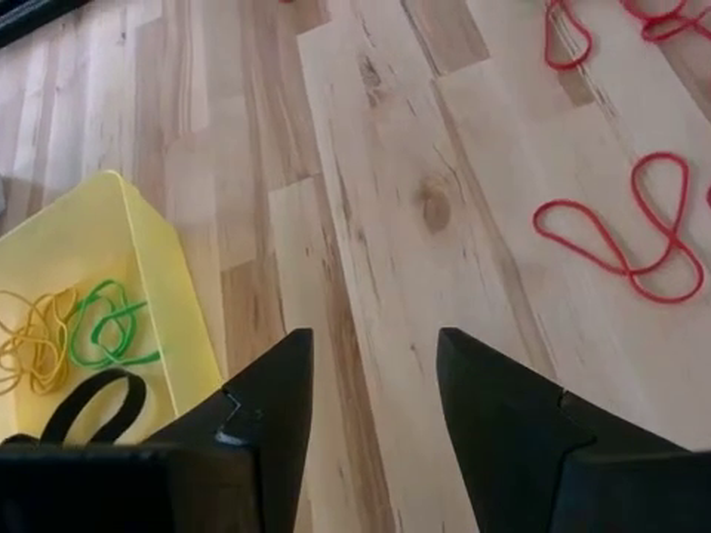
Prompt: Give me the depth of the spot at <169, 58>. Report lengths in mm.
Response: 450mm

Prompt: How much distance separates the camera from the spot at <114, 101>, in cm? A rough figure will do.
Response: 45cm

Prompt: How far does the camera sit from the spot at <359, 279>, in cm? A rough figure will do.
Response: 30cm

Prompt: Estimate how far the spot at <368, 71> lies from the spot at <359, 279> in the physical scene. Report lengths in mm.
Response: 167mm

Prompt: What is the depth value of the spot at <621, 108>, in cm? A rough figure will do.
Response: 29cm

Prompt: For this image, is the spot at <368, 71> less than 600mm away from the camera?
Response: Yes

